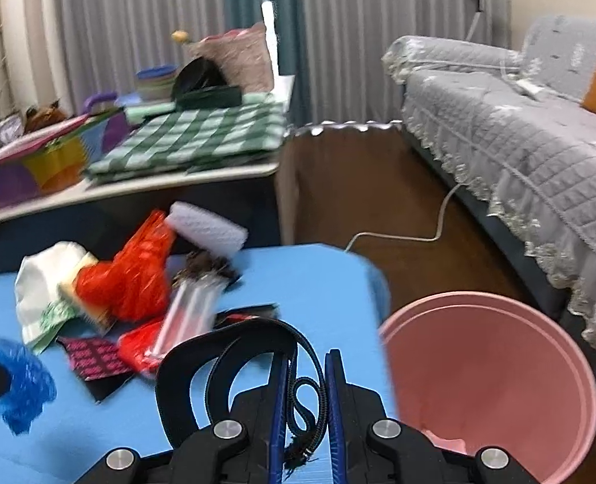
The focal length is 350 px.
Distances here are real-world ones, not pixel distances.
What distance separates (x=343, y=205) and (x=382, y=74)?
1.279 m

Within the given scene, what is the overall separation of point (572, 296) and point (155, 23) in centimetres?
239.6

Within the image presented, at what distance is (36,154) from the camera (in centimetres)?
38.4

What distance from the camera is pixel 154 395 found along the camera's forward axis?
25.5 centimetres

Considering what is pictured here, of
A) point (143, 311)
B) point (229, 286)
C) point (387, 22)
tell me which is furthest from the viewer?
point (387, 22)

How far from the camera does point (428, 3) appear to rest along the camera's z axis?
171.4 centimetres

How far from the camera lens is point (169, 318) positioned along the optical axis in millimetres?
283

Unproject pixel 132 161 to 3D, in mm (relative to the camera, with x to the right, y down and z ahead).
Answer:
(-203, -104, 392)

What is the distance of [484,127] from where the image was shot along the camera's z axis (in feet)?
2.682

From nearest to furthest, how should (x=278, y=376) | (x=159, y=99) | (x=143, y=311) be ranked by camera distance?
(x=278, y=376) < (x=143, y=311) < (x=159, y=99)

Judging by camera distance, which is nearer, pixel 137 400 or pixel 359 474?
pixel 359 474

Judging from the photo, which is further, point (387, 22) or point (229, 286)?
point (387, 22)

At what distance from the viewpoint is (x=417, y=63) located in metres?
1.441

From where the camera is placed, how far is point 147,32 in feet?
5.887

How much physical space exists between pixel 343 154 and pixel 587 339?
1.403 m

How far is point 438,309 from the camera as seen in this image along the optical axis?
37.8 cm

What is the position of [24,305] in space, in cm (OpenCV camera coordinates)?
(-31.3, 6.3, 30.7)

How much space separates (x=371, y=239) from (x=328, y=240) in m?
0.125

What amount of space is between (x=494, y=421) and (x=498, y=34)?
2299mm

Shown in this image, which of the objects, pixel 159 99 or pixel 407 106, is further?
pixel 407 106

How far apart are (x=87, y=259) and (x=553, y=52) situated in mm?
1876

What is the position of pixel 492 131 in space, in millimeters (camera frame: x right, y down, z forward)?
(495, -297, 779)

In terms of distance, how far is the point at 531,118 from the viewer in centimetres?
63.3
